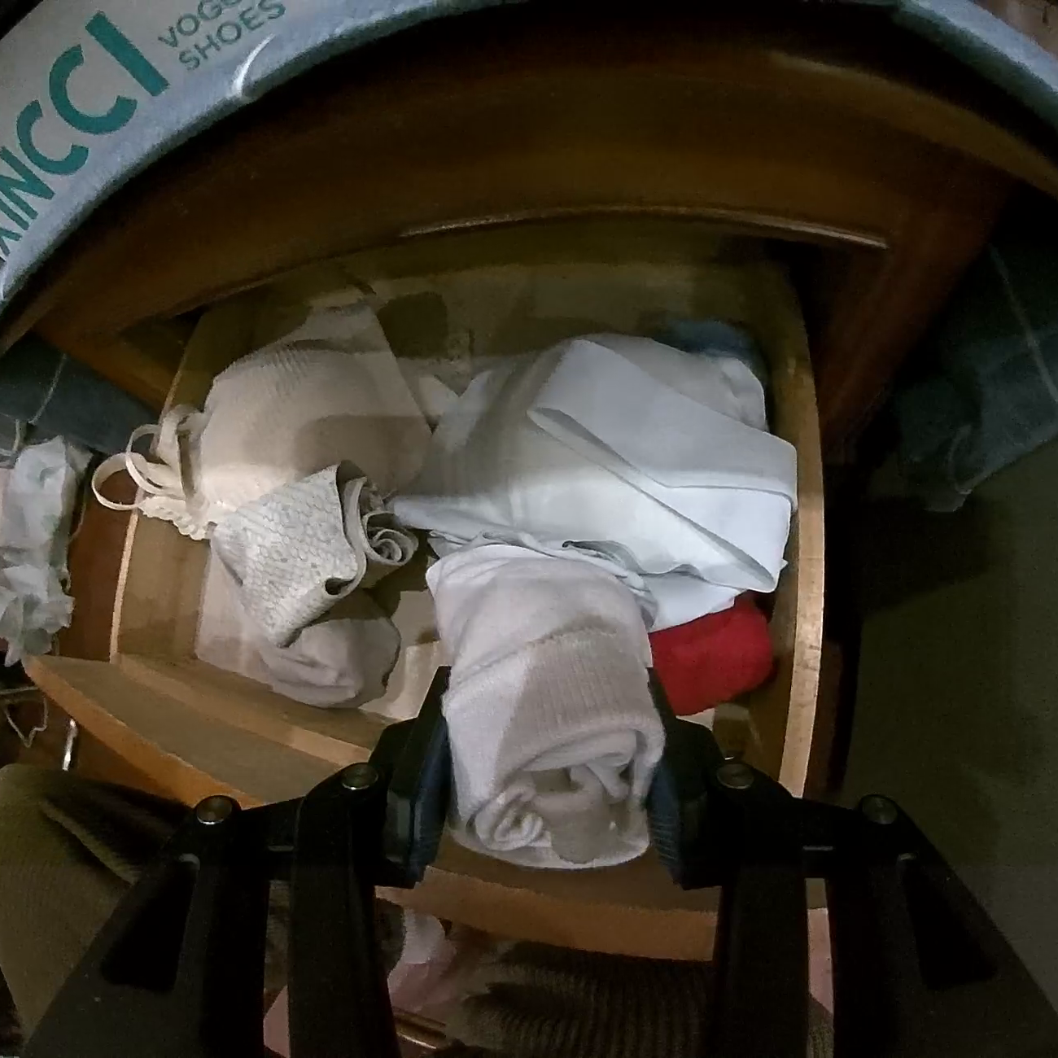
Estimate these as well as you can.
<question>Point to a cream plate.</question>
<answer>not in this picture</answer>
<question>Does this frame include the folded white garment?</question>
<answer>yes</answer>
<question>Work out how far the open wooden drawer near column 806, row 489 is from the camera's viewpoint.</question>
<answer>162 mm</answer>
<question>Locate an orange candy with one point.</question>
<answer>no orange candy in view</answer>
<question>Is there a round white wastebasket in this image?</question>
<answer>no</answer>
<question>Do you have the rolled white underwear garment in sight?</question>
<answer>yes</answer>
